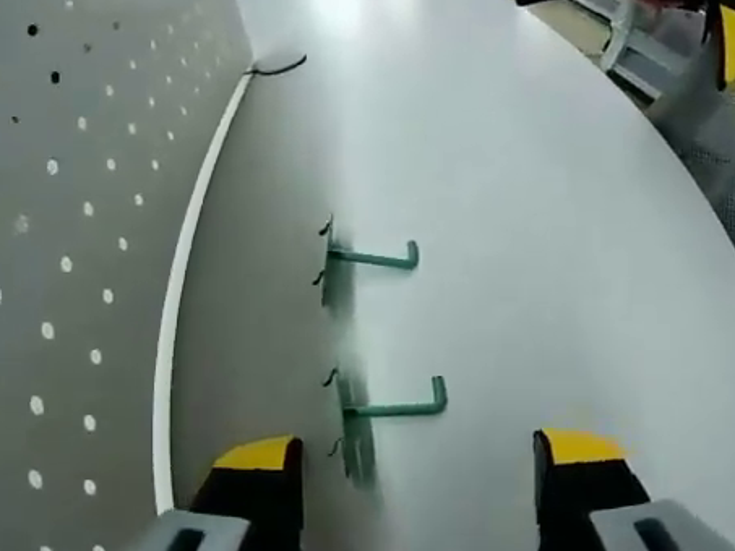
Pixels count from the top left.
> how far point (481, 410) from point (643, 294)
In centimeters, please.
10.4 cm
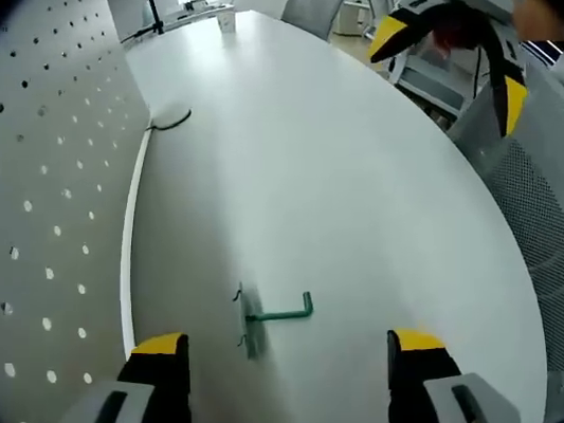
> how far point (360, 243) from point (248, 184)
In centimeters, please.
9.7 cm
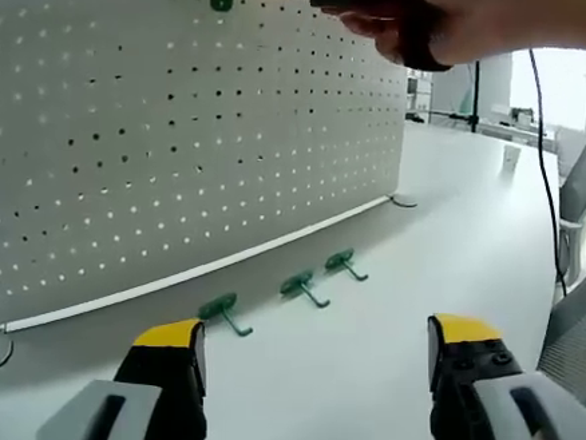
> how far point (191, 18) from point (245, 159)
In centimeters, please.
16.9 cm
